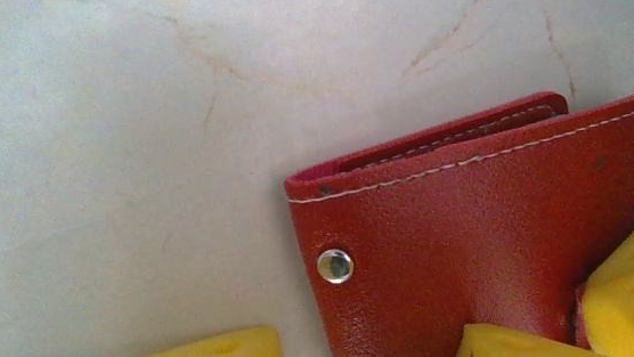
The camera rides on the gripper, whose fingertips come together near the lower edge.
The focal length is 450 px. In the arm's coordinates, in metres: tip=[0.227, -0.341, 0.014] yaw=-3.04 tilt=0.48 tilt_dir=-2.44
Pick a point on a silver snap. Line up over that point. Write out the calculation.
Silver snap: pixel (334, 266)
Where the gripper would land: (367, 341)
Offset right in the image: about -0.009 m
Offset up in the image: about 0.020 m
Image right, in the arm's axes = (cos(yaw), sin(yaw)) = (cos(-3.04), sin(-3.04)) = (-0.995, -0.101)
Image up, in the arm's axes = (-sin(yaw), cos(yaw)) = (0.101, -0.995)
Move = offset right * image right + offset up * image up = -0.009 * (-0.995, -0.101) + 0.020 * (0.101, -0.995) = (0.011, -0.019) m
Target = tip + move = (0.227, -0.341) + (0.011, -0.019) = (0.238, -0.360) m
Distance to move = sqrt(0.011^2 + (-0.019)^2) = 0.022 m
Lined up already (within 0.02 m)? 0.022 >= 0.02, so no
